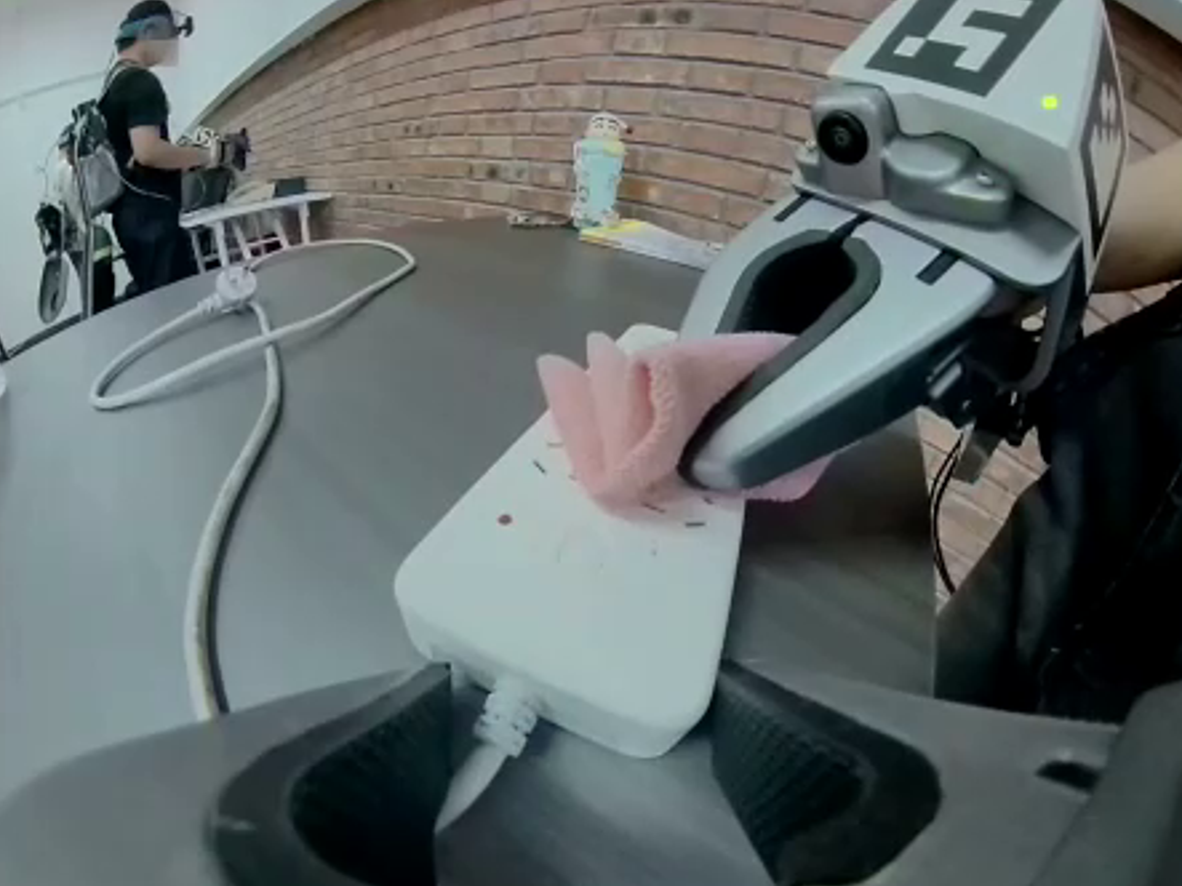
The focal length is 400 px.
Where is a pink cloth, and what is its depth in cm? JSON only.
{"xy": [639, 409], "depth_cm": 10.8}
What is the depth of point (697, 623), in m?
0.097
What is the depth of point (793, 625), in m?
0.132
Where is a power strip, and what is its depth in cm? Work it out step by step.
Position in the image: (577, 607)
Edge pixels: (439, 524), (722, 643)
Apparent span = sqrt((722 - 439)^2 + (643 - 524)^2) = 307 px
Real span: about 8.2 cm
Depth = focal length * real span / apparent span = 400 * 8.2 / 307 = 10.7 cm
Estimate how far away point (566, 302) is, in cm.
36.3
